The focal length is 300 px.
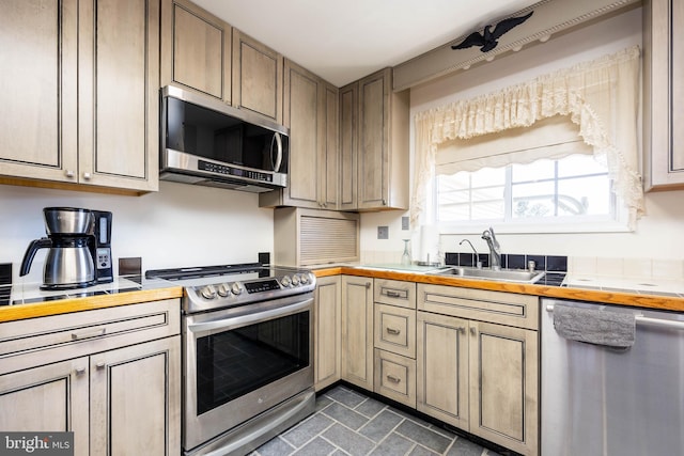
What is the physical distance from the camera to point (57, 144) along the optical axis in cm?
131

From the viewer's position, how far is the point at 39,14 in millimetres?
1261

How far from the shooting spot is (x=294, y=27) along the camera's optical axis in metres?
1.92

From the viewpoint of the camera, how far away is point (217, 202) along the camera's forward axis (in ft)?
7.19

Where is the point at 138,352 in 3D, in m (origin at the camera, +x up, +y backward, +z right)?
(-0.53, -1.28, -0.86)

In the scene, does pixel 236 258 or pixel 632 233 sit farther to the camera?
pixel 236 258

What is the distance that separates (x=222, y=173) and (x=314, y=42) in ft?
3.69

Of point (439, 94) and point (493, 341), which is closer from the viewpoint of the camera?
point (493, 341)

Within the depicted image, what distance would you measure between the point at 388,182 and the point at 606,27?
5.17ft

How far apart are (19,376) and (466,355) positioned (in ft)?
6.26

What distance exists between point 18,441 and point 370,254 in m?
2.32

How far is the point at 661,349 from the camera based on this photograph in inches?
47.2

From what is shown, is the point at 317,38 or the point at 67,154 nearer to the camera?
the point at 67,154

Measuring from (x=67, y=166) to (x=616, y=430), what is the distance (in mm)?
2655

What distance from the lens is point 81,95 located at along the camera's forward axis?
1.37 meters

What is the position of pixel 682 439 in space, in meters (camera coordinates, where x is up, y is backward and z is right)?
(-0.82, -1.16, 1.32)

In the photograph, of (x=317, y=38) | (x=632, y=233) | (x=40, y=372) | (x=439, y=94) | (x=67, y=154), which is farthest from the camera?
(x=439, y=94)

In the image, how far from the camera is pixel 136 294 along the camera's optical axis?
49.7 inches

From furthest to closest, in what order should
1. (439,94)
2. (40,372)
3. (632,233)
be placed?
1. (439,94)
2. (632,233)
3. (40,372)

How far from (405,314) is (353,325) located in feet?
1.52

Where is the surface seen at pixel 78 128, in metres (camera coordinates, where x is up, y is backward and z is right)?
(0.45, -1.37, -1.20)

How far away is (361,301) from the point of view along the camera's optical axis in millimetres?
2162

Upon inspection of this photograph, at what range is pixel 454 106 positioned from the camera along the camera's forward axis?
2355mm
